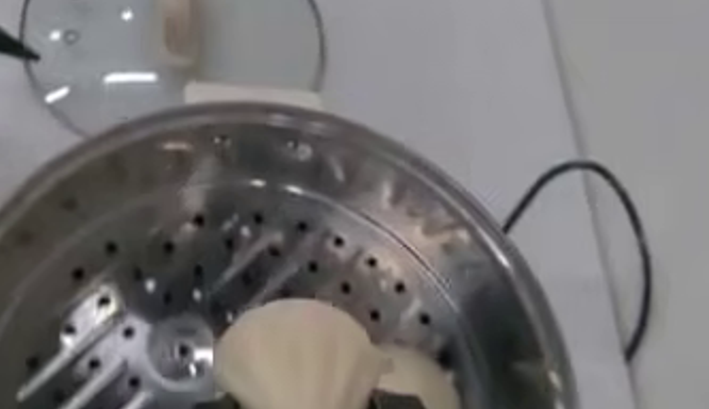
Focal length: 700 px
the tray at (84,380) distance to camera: 35 centimeters
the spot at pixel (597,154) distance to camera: 68 centimeters
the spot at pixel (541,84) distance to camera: 73 centimeters
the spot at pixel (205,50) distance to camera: 64 centimeters
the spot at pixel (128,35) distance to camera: 64 centimeters
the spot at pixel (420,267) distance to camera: 41 centimeters
